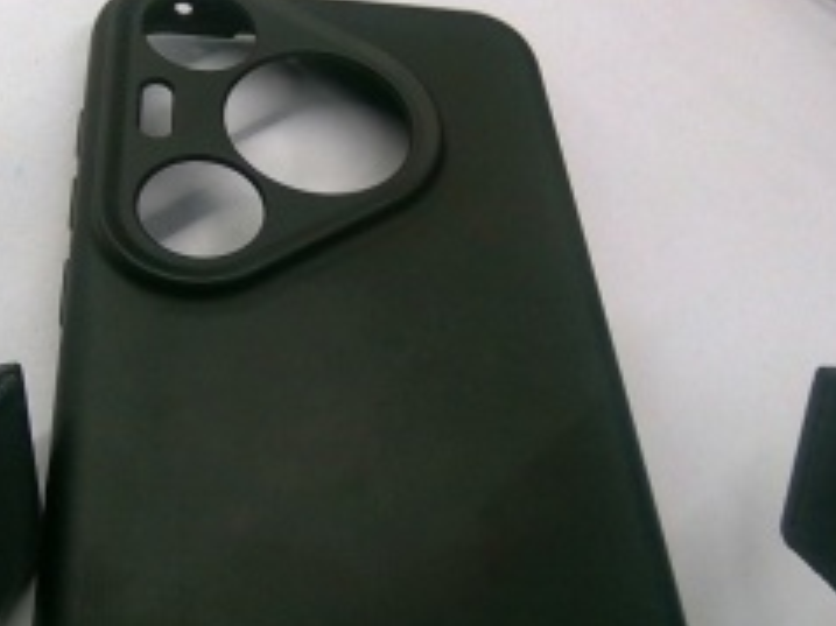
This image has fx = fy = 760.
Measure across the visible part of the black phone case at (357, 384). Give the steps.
Real size ≈ 7.5 cm
Endpoints: (61, 384), (620, 384)
Size in the image = 620 - 61 = 559 px
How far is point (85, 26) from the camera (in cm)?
13.7
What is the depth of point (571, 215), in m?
0.120
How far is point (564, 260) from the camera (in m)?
0.115
